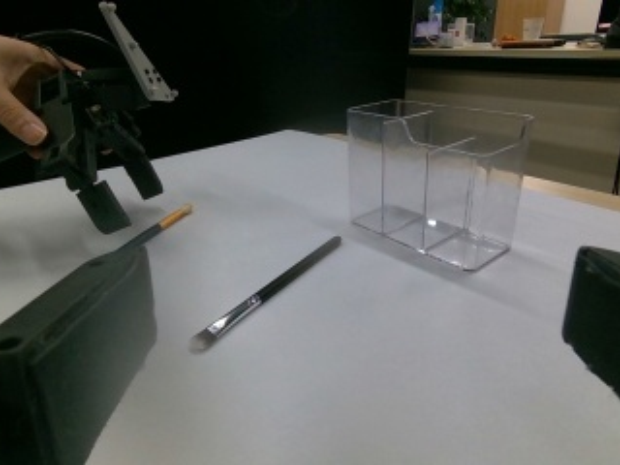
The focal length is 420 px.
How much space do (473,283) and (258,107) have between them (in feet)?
3.56

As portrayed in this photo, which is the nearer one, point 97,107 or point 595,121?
point 97,107

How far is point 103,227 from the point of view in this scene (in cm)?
32.3

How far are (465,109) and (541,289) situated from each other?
141 mm

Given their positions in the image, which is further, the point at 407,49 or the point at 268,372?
the point at 407,49

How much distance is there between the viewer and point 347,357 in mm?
224

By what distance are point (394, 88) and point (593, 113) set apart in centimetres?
62.9

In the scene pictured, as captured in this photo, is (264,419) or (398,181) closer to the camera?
(264,419)

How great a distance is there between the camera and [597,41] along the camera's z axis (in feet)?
4.19

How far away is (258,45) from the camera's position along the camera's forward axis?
3.919 ft

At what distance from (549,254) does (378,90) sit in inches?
49.55

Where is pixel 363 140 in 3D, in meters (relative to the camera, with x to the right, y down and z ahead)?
(0.042, -0.072, 0.330)

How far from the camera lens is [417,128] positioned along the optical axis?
0.33 meters

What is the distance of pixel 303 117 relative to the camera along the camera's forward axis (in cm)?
134.5

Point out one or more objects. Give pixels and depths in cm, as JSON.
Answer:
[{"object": "gold-banded brush", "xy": [167, 219], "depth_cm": 39.2}, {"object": "organizer", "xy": [436, 179], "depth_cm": 28.5}]

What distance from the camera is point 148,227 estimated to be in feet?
1.28

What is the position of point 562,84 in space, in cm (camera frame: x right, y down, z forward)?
(80.4, -47.1, 131.2)

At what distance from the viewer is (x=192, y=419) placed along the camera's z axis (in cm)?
19.5
